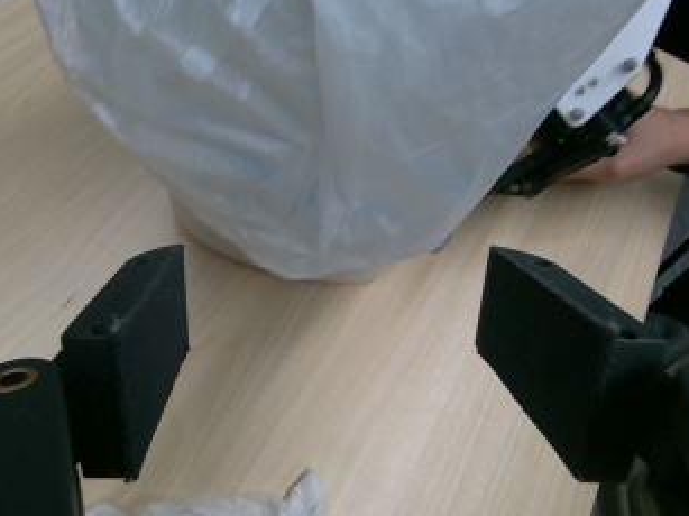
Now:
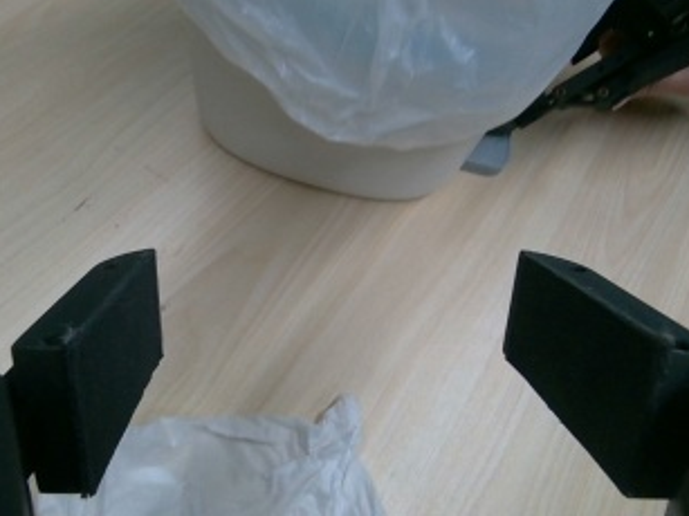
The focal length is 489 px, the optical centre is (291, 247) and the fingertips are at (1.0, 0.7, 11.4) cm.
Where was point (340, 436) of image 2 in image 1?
[305, 510]
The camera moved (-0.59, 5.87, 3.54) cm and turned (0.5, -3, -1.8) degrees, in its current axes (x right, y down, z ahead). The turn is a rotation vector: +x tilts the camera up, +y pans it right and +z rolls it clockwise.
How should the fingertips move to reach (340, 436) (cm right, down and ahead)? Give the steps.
Same point in image 1: (305, 510)
Lens distortion: small
Without the rotation = (305, 510) rotated by (-0.5, 3, 1.8) degrees = (322, 517)
Disparity in y = 517 - 436 = 81 px
Pixels from centre = 517 - 247 = 270 px
Depth = (focal length × move down - pixels from centre × move ahead) / disparity = (489 × 5.87 - 270 × 3.54) / 81 = (2870.43 - 955.8) / 81 = 1914.63 / 81 = 23.6 cm
Right of the camera = (x - centre x) × depth / focal length = (340 - 291) × 23.6 / 489 = 2.4 cm
Down from the camera = (y - centre y) × depth / focal length = (436 - 247) × 23.6 / 489 = 9.1 cm
From the fingertips = (right, down, depth) - fingertips = (2.4, 9.1, 23.6) - (1.0, 0.7, 11.4) = (1.4, 8.4, 12.2) cm
Between the fingers? no
